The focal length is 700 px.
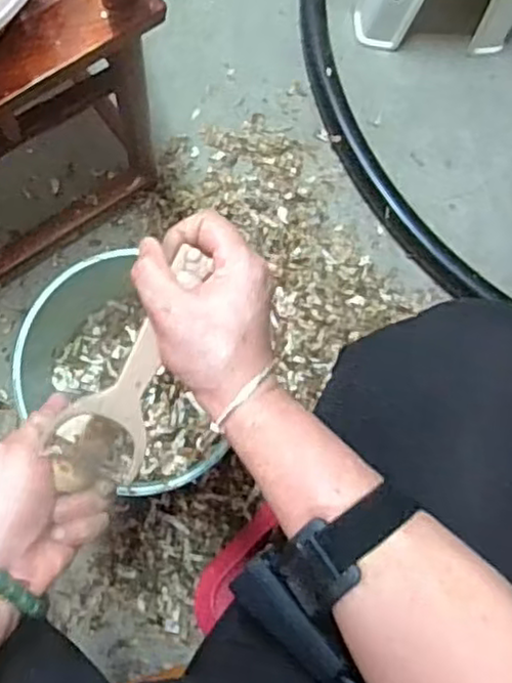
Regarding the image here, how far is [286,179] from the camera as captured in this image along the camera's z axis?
97.6 centimetres

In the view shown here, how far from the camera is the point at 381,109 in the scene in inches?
39.98

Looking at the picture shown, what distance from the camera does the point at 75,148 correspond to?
990mm

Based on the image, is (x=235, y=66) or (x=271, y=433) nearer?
(x=271, y=433)

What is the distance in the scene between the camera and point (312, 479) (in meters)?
0.36

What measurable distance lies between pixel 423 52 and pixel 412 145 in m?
0.15

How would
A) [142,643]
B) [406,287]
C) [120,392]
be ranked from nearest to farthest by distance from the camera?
[120,392]
[142,643]
[406,287]

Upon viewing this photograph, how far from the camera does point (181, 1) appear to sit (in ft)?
3.36

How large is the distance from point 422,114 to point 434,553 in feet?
2.68

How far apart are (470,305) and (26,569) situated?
1.014ft

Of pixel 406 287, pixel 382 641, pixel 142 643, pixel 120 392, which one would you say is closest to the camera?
pixel 382 641

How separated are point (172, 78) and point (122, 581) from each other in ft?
2.25

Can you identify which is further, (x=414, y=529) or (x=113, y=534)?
(x=113, y=534)

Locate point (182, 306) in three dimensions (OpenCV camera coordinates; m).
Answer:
(-0.040, -0.019, 0.375)

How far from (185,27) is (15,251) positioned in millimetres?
431

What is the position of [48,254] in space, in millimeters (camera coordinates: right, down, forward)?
(-277, -116, 897)

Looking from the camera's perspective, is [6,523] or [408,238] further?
[408,238]

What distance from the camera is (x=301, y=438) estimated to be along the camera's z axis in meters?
0.37

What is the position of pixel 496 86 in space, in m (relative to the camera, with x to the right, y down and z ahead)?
(0.351, -0.378, 1.044)

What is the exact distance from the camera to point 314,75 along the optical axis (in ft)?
3.26

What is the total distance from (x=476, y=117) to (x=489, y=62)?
0.302 ft

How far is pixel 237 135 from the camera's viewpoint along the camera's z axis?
0.98 meters

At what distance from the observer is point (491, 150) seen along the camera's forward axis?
1.03 meters
